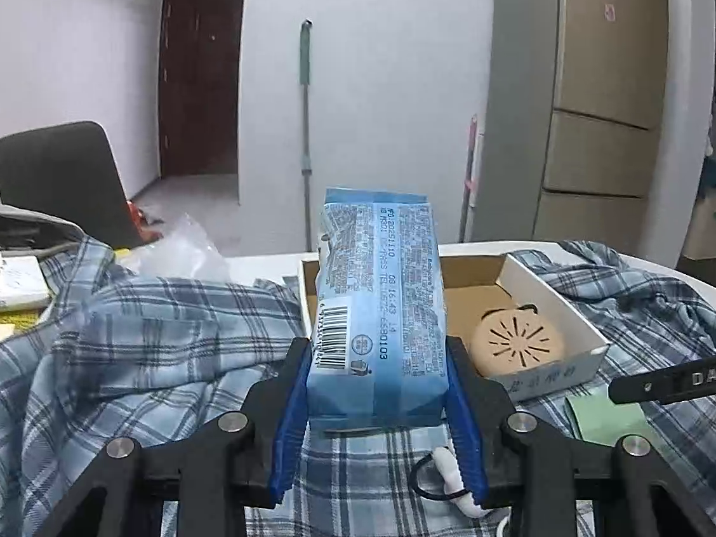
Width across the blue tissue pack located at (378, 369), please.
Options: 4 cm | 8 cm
4 cm
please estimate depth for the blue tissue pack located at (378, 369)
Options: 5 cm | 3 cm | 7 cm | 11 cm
11 cm
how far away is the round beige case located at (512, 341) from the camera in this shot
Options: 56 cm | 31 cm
31 cm
